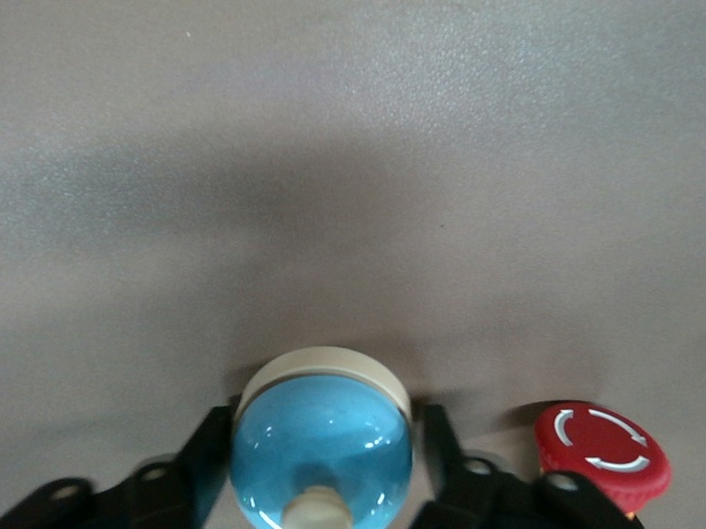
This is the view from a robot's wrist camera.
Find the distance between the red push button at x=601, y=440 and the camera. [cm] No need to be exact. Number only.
14
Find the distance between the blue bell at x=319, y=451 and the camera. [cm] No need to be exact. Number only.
12
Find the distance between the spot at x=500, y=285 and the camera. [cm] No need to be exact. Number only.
14
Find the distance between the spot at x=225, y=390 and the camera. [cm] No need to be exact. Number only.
15
